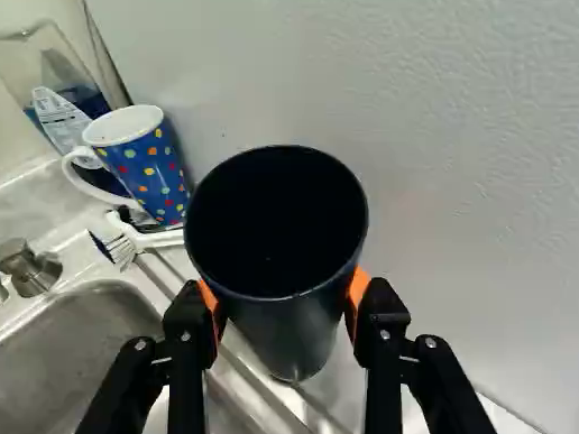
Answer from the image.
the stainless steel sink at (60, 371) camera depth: 335 millimetres
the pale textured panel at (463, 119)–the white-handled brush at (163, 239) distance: 324 millimetres
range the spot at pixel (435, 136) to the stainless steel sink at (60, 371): 490 millimetres
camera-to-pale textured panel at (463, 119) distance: 118 millimetres
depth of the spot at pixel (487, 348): 191 millimetres
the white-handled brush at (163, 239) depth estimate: 330 millimetres
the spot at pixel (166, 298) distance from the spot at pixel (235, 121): 215 millimetres
